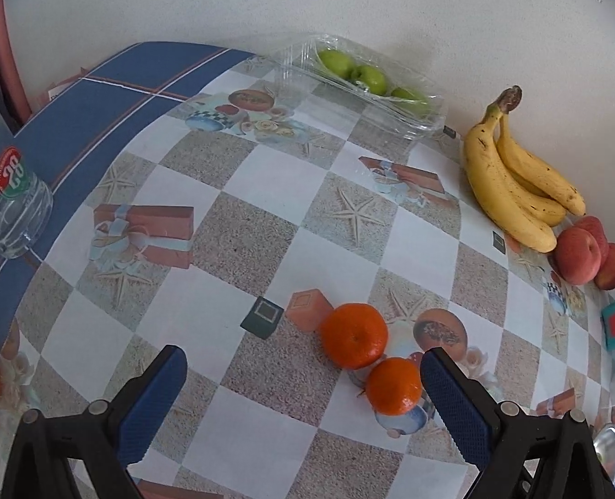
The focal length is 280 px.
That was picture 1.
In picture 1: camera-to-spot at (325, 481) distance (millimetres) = 129
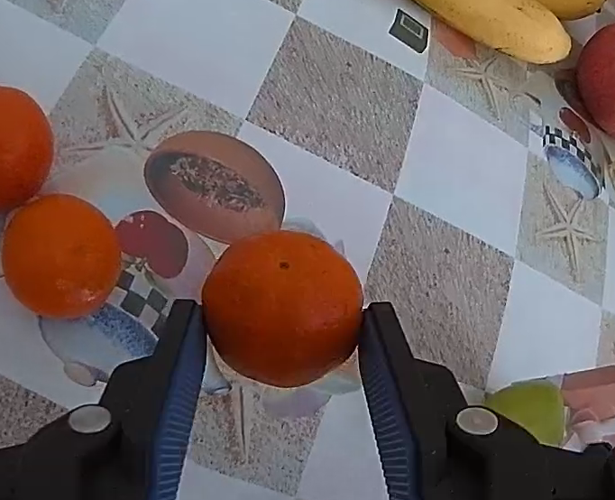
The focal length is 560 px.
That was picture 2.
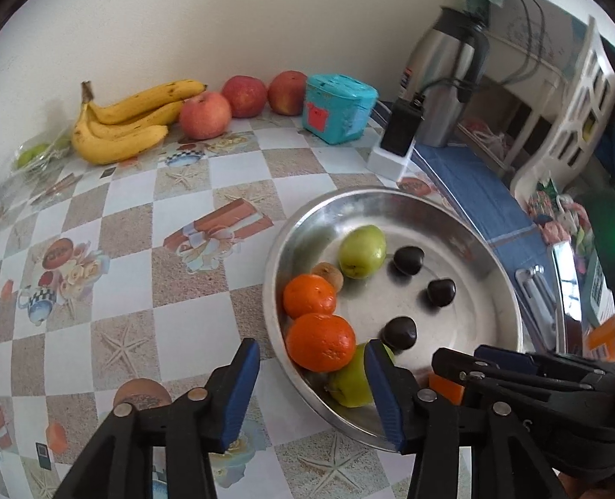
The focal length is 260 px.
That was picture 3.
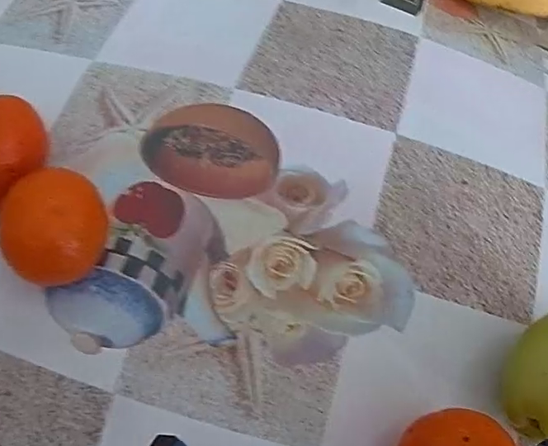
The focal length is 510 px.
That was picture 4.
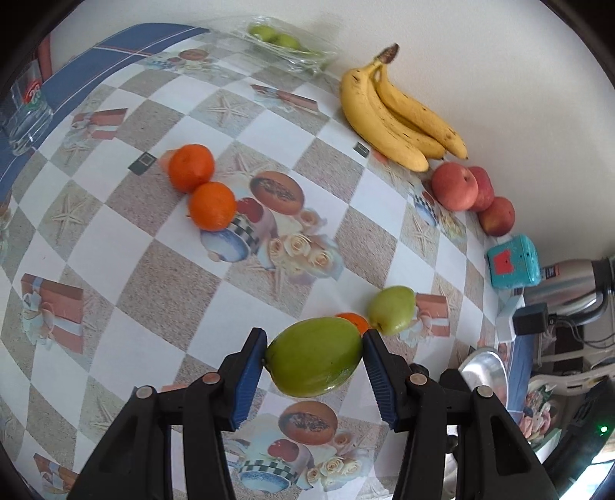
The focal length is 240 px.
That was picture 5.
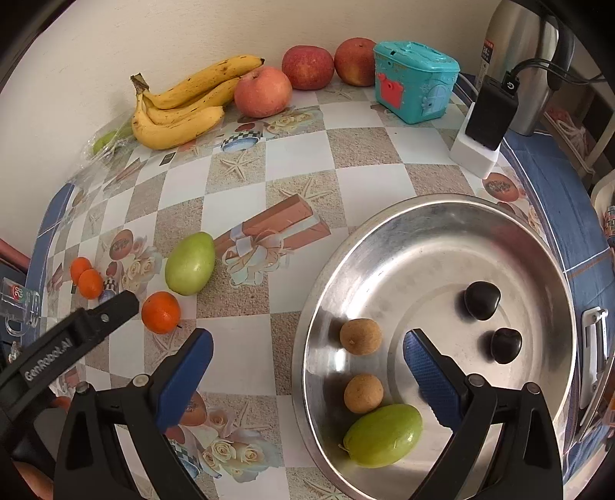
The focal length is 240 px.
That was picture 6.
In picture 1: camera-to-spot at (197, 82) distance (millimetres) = 281
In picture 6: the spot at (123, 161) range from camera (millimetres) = 297
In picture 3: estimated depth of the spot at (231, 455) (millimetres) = 125
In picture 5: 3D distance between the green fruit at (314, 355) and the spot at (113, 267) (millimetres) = 159
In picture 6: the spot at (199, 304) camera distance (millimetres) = 179
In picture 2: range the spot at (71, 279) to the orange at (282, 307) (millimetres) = 66
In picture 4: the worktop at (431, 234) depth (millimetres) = 175
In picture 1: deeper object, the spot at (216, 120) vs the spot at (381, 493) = spot at (216, 120)
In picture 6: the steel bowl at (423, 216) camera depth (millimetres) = 148
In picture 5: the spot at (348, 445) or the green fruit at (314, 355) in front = green fruit at (314, 355)
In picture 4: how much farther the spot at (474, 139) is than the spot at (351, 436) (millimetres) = 53
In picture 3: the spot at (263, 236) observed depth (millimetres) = 232
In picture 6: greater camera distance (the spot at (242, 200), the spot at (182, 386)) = spot at (242, 200)
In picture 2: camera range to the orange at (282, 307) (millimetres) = 111
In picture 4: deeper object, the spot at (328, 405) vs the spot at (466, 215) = spot at (466, 215)
